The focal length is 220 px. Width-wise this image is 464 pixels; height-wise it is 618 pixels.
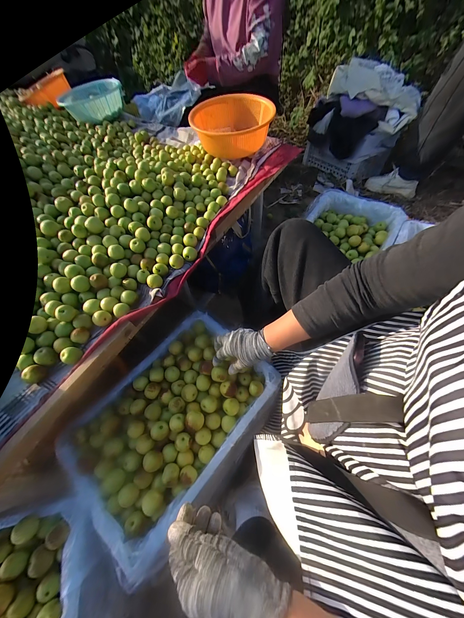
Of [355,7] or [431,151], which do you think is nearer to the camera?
[431,151]

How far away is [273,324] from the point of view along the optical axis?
410 millimetres

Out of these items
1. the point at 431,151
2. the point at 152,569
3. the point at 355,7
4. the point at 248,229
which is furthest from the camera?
the point at 355,7

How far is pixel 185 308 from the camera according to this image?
0.84 meters

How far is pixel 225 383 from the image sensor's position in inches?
18.82

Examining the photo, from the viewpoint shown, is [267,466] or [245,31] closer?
[267,466]

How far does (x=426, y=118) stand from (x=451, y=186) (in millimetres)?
470

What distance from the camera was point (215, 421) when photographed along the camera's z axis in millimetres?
460

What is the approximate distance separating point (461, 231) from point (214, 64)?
1.26 metres

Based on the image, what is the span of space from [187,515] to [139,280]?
0.41 metres

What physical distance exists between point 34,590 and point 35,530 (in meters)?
0.08

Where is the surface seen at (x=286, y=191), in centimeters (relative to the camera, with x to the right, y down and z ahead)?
(29.6, -64.2, 119.2)

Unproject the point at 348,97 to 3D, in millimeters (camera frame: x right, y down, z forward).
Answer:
(588, -1066, 1100)

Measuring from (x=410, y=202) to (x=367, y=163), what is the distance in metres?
0.33

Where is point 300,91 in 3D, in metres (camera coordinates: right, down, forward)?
(0.551, -1.758, 1.762)

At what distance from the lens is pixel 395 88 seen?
1.04 metres

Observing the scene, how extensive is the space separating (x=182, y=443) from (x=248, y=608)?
10.20 inches

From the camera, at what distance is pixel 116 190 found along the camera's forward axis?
567mm

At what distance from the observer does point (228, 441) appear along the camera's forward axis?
432 millimetres

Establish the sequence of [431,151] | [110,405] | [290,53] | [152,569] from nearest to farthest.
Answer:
[152,569] → [110,405] → [431,151] → [290,53]

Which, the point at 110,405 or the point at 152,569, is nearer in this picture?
the point at 152,569

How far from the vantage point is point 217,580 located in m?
0.20

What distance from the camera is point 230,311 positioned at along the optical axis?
0.92 metres
